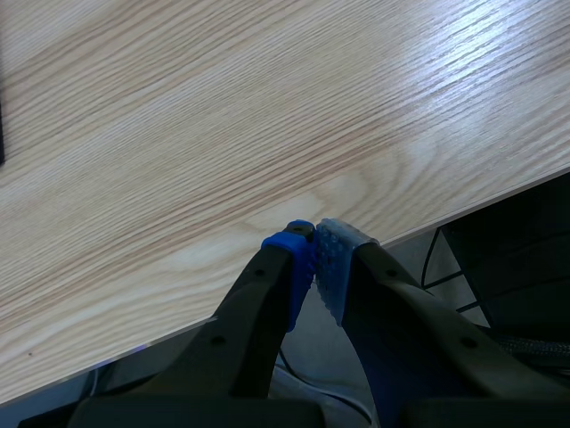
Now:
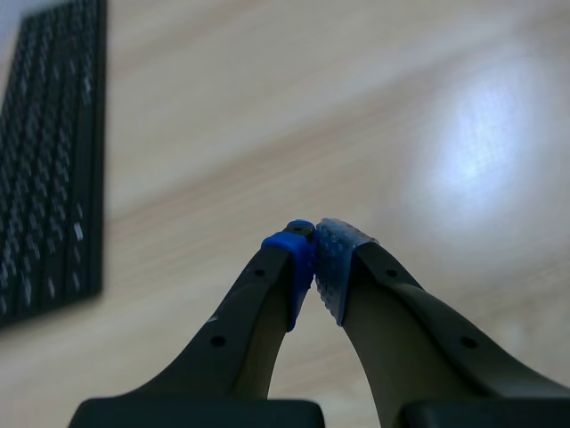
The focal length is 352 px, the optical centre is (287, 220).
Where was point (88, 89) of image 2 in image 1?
out of view
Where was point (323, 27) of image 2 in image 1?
out of view
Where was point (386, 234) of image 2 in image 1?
[291, 47]
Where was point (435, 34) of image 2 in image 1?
out of view
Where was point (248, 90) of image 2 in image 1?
out of view
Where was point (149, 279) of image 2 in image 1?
[44, 131]
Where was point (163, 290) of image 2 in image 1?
[59, 140]
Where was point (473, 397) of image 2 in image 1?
on the gripper
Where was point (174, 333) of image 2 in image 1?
[72, 182]
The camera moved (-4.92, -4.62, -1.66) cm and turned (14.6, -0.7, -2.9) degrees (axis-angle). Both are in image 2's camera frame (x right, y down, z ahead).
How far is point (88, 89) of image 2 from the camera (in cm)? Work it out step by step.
In image 1: out of view, so can't triangulate
Depth ≈ 34.3 cm
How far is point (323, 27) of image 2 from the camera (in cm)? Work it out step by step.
In image 1: out of view, so can't triangulate
Depth ≈ 29.3 cm
